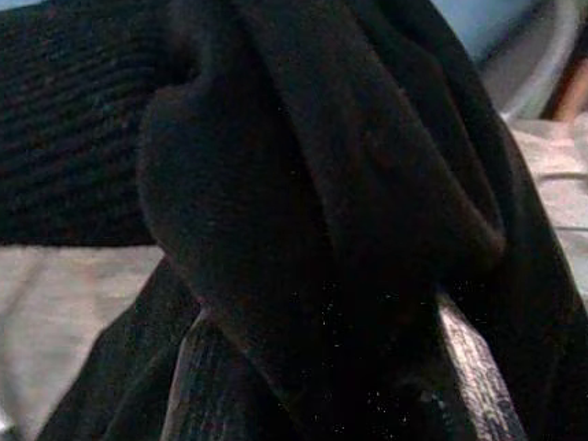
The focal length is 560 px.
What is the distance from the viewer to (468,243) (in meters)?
0.075

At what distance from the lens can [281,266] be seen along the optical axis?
0.194ft

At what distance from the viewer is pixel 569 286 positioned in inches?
3.91

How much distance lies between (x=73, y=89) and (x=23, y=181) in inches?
0.50

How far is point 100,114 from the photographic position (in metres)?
0.066

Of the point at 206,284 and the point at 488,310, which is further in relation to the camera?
the point at 488,310

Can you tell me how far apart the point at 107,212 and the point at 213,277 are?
0.059 feet

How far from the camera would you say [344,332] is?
62 mm

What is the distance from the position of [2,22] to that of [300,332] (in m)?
0.058

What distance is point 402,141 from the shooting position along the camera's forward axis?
0.220ft

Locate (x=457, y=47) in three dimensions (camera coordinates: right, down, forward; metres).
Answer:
(0.028, -0.030, 0.097)

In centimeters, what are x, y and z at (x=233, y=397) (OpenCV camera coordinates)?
(-0.6, 1.8, 5.8)

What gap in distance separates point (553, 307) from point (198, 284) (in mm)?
64

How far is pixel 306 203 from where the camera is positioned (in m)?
0.061

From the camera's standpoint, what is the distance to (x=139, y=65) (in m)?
0.068

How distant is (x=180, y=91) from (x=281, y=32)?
0.044ft

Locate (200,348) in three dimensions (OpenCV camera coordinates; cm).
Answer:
(-1.0, 1.4, 6.2)

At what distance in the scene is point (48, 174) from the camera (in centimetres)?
6.6

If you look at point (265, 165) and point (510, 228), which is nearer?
point (265, 165)

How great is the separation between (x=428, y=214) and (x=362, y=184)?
0.035 ft

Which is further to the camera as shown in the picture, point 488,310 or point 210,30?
point 488,310
